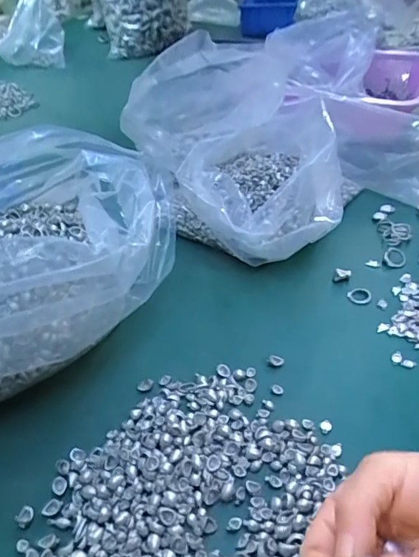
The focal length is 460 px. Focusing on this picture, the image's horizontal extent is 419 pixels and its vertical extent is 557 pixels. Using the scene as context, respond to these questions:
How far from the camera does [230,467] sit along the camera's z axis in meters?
0.35

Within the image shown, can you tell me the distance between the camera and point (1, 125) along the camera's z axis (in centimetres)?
87.1

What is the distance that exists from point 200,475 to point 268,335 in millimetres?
153

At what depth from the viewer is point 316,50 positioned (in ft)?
2.28

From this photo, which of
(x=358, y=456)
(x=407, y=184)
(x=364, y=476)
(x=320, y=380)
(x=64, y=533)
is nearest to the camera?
(x=364, y=476)

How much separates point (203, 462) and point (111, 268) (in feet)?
0.54

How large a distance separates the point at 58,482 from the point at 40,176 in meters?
0.28

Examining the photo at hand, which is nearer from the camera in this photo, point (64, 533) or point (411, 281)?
point (64, 533)

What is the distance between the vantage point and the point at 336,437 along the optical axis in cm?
36.6

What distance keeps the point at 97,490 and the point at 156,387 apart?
0.330 ft

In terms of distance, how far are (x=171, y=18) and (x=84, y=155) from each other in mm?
901

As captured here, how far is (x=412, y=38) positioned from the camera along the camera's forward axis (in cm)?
87.8

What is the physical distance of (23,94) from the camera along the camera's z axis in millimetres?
952

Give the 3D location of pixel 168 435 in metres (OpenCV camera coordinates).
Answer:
(-0.032, 0.124, 0.360)

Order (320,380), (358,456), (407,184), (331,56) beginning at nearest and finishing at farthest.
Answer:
(358,456) < (320,380) < (407,184) < (331,56)

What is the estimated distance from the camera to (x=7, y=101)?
0.92 m

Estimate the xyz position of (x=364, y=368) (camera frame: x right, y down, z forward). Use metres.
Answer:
(0.136, 0.080, 0.413)

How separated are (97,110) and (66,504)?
106.9cm

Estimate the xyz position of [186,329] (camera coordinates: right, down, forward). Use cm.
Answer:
(-2.3, 5.1, 46.3)

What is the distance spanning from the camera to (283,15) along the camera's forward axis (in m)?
1.02

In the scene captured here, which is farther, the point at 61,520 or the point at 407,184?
the point at 407,184

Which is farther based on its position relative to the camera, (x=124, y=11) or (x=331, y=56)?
(x=124, y=11)

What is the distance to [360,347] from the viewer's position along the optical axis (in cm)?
43.3
